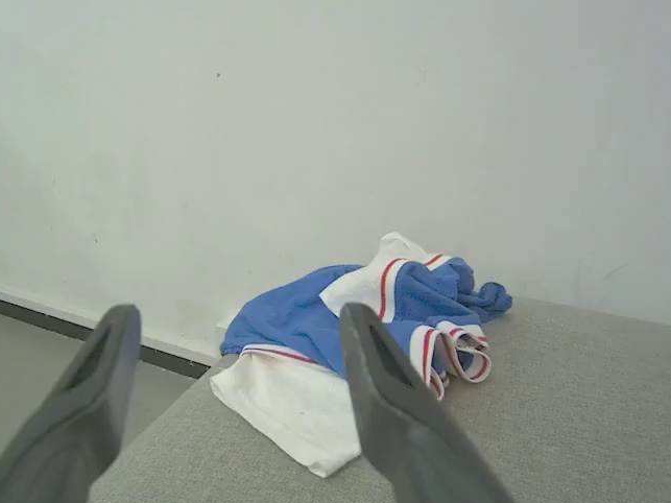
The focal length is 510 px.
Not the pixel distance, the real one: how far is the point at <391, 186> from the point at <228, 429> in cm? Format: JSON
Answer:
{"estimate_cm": 46.8}
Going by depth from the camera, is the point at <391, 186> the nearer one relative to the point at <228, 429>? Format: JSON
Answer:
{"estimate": false}
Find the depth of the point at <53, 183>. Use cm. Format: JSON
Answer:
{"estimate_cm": 99.5}
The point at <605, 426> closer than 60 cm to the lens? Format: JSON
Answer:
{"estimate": true}
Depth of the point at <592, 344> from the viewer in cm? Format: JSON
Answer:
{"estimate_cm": 46.8}
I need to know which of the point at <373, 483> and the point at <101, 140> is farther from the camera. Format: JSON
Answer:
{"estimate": "point at <101, 140>"}
